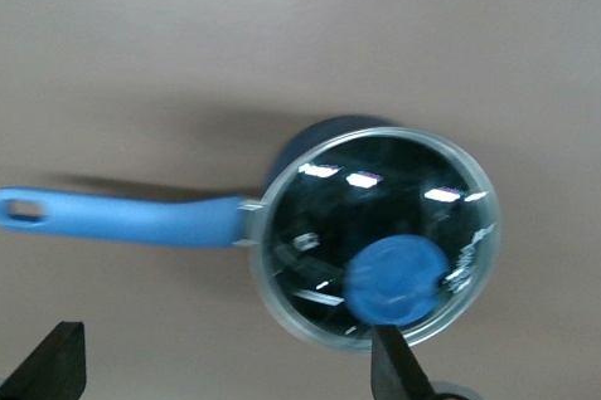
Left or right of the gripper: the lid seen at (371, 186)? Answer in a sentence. The lateral correction needed for the lid is to the right.
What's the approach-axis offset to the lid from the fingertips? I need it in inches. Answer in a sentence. The gripper's remaining advance to be level with the lid is 6.6 inches.
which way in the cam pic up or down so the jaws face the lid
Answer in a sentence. Aiming the end effector at the lid requires, in the camera image, a move up.
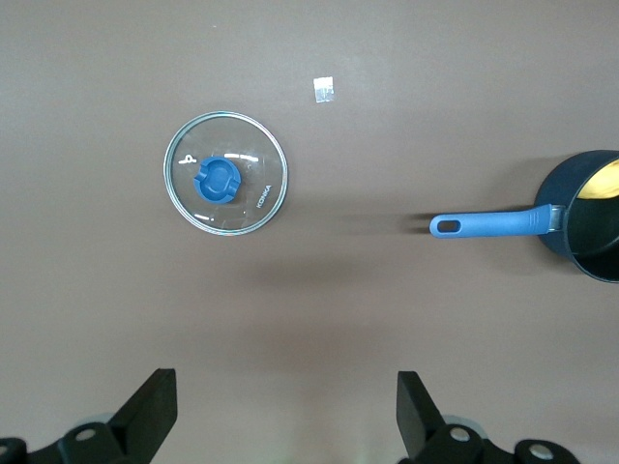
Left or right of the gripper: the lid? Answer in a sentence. The lateral correction needed for the lid is to the left.
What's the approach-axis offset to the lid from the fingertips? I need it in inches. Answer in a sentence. The gripper's remaining advance to be level with the lid is 12.9 inches.
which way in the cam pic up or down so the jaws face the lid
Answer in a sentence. Aiming the end effector at the lid requires, in the camera image, a move up.
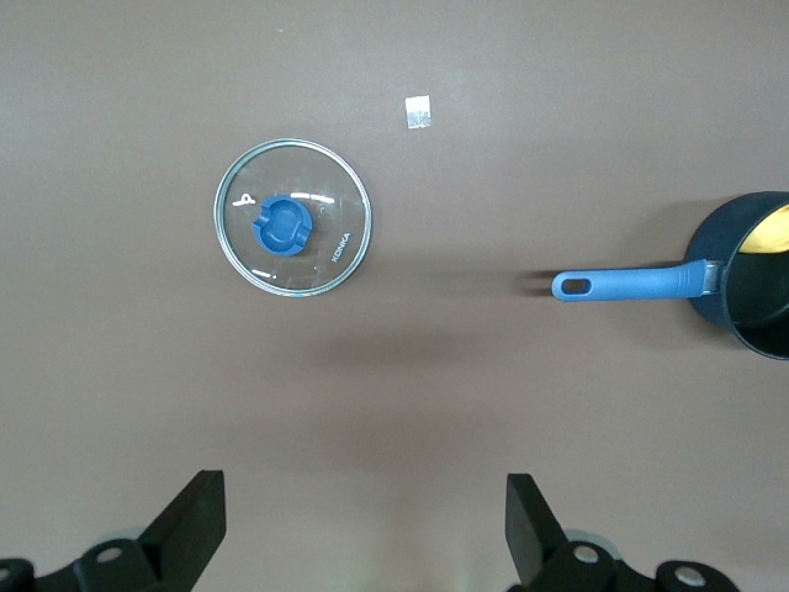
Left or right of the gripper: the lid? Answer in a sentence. The lateral correction needed for the lid is to the left.
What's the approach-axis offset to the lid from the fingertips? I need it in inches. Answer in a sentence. The gripper's remaining advance to be level with the lid is 13.0 inches.
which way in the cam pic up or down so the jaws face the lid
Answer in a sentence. Aiming the end effector at the lid requires, in the camera image, a move up.
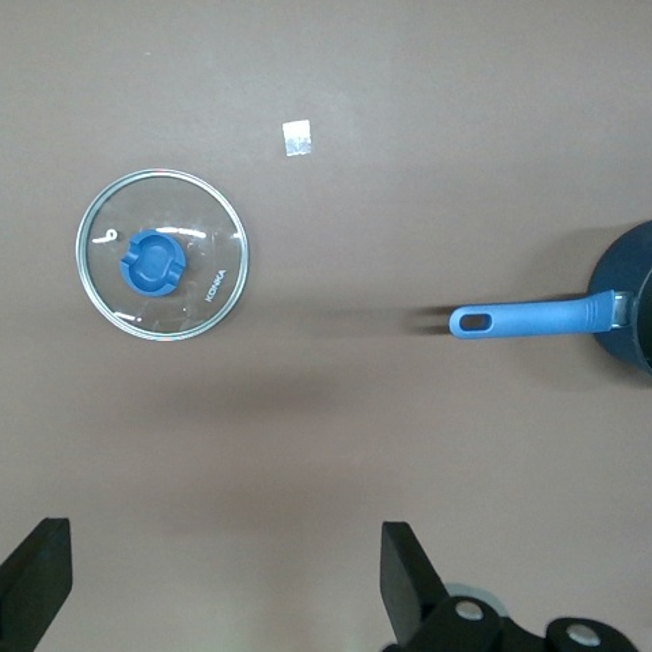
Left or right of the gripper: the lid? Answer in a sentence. The lateral correction needed for the lid is to the left.
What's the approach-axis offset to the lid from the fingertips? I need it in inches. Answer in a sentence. The gripper's remaining advance to be level with the lid is 13.2 inches.
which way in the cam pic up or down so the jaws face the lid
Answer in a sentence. Aiming the end effector at the lid requires, in the camera image, a move up.
